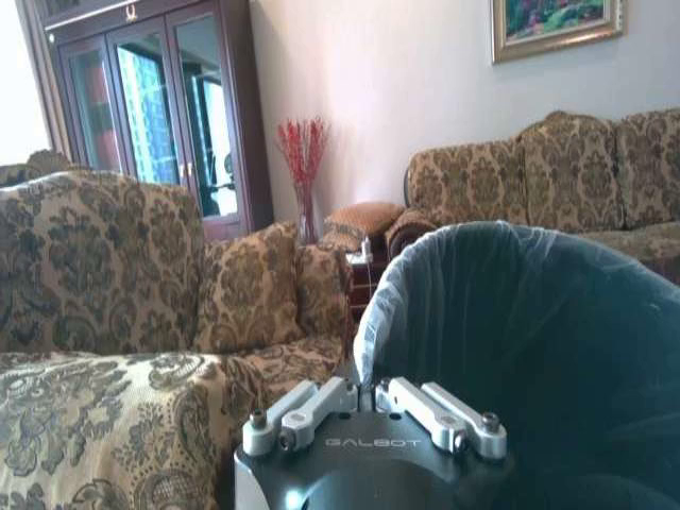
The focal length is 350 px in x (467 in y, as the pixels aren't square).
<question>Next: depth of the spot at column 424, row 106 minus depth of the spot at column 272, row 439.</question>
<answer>2437 mm</answer>
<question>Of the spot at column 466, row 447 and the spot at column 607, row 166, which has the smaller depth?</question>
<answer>the spot at column 466, row 447</answer>
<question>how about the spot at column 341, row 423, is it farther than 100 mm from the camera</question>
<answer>yes</answer>
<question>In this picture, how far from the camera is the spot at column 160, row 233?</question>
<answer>1291 mm</answer>
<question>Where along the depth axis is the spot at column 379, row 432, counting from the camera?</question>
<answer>128 mm</answer>
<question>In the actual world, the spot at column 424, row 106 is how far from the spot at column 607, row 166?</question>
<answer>1191 mm</answer>
